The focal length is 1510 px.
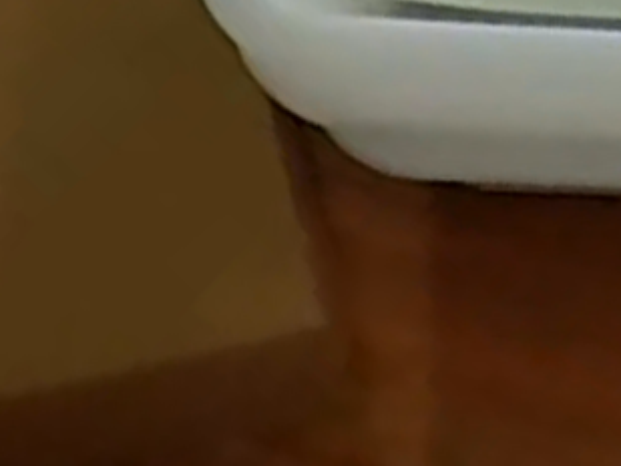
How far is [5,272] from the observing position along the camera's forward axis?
53.8 cm

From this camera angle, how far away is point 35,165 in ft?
1.789

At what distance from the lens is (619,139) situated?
0.453m

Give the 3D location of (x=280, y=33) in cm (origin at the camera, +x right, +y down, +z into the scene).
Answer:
(-0.8, -5.5, 42.2)

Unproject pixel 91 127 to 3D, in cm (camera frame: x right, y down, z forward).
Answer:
(-7.6, -3.7, 54.5)

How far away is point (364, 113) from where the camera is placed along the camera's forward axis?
1.432 feet

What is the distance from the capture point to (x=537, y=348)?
57.7 centimetres

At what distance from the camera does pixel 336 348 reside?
0.606 metres

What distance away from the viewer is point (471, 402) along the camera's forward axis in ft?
1.868

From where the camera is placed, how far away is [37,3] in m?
0.556

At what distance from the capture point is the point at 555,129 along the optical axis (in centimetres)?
44.7
